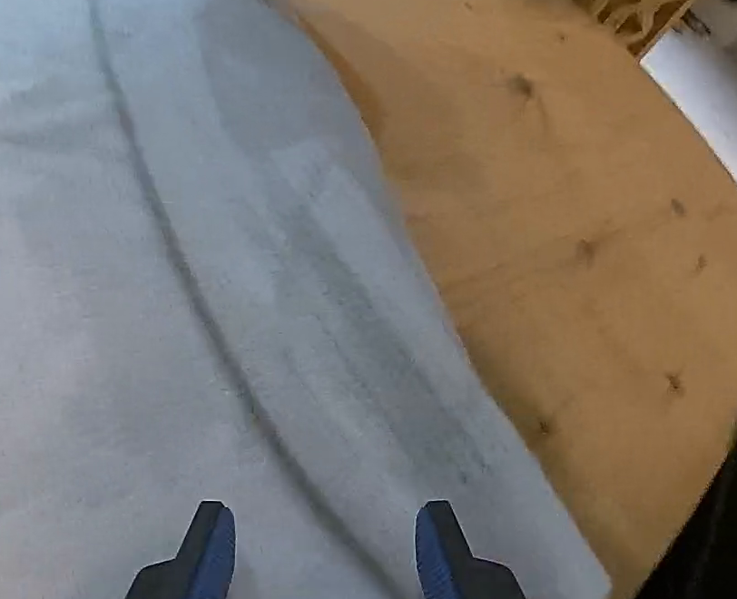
the round wooden table at 565,191 vs the surface at 634,435 farther ... round wooden table at 565,191
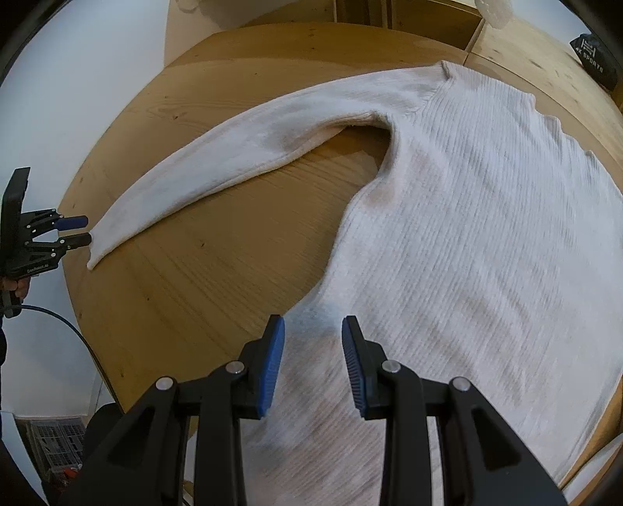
the surface at 216,450 vs the surface at 212,388 farther ... surface at 212,388
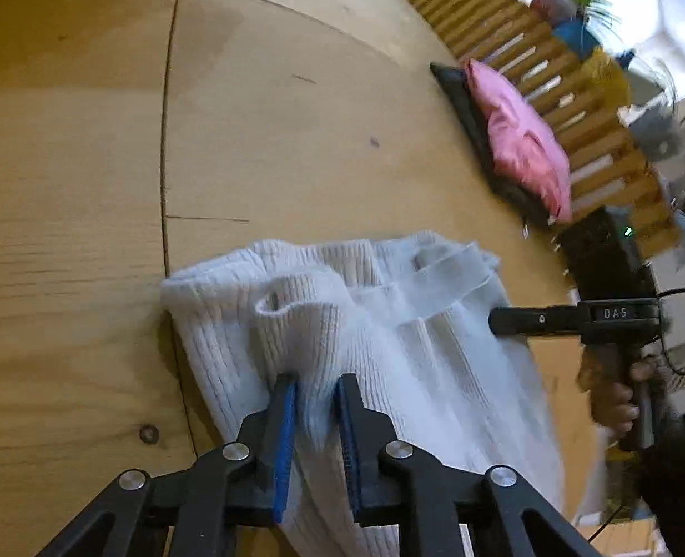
the surface at 281,452 vs the white ribbed garment at 376,352 farther ... white ribbed garment at 376,352
